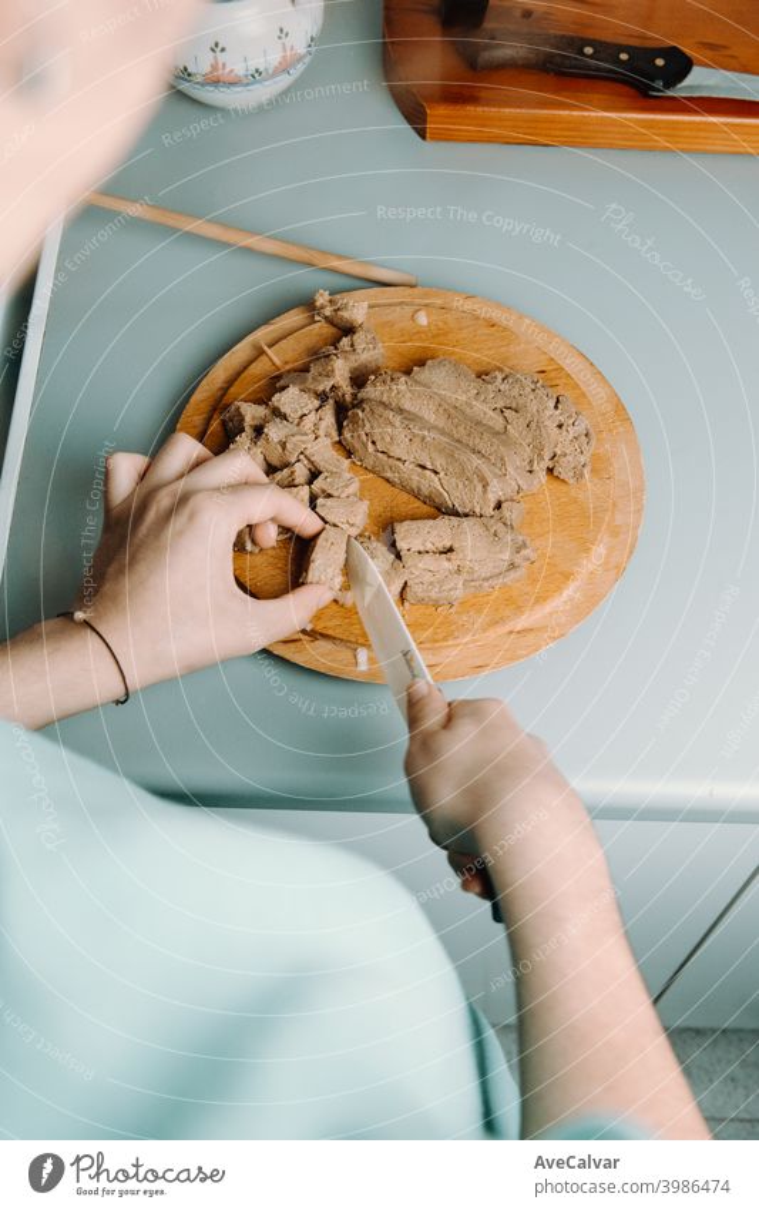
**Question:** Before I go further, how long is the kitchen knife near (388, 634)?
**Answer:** Roughly 21.8 cm.

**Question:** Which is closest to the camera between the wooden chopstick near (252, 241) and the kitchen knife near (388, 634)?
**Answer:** Going with the kitchen knife.

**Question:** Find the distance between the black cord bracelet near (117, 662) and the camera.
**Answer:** 73.2 cm, roughly.

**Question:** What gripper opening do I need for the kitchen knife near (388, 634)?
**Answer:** roughly 2.0 cm

